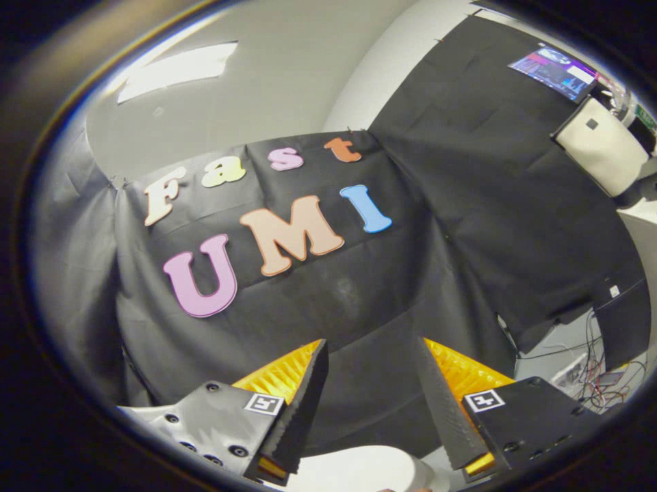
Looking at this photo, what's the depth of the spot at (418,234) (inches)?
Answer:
Approx. 38.7 in.
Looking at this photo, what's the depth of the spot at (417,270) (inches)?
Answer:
Approx. 34.5 in.
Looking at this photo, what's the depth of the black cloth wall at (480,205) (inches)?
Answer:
Approx. 35.0 in.
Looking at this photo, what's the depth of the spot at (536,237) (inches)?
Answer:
Approx. 26.7 in.
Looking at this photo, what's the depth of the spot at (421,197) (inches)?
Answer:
Approx. 45.2 in.
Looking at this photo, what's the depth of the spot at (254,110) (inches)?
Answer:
Approx. 86.9 in.
